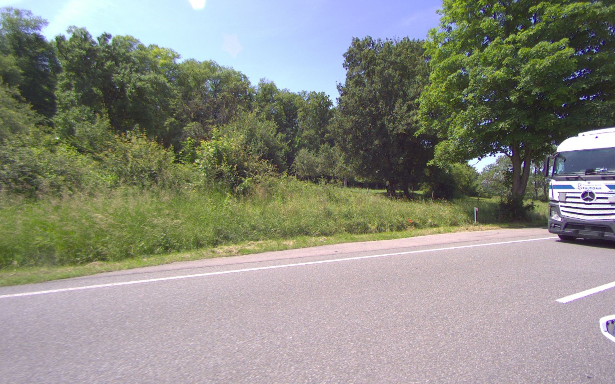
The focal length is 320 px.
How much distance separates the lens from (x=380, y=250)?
27.0 feet

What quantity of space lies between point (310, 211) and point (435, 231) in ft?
18.1

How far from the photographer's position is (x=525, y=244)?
382 inches

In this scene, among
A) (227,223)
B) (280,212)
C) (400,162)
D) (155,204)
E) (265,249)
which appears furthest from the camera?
(400,162)

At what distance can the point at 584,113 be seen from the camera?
595 inches

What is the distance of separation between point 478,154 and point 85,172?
794 inches

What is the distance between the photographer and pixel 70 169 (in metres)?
10.4

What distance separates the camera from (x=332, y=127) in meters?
28.3

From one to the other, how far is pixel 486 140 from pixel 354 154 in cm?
1182

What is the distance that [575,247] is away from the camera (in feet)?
30.5

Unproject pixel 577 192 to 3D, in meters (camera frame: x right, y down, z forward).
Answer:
(9.64, -0.07, 11.35)

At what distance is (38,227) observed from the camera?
8.06 metres

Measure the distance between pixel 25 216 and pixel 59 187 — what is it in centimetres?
204

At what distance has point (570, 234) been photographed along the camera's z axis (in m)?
12.5

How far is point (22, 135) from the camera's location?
9.89 meters

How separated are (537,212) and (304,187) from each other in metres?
21.1

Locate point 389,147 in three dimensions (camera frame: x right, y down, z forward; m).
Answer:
(6.76, -3.85, 26.68)

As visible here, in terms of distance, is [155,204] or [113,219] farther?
[155,204]

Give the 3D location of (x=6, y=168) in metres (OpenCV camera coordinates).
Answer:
(-9.25, -0.76, 9.63)

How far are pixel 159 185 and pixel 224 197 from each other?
231cm

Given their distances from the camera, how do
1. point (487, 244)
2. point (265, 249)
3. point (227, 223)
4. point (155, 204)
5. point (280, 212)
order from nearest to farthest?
point (265, 249)
point (487, 244)
point (155, 204)
point (227, 223)
point (280, 212)

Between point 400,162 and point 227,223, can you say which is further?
point 400,162
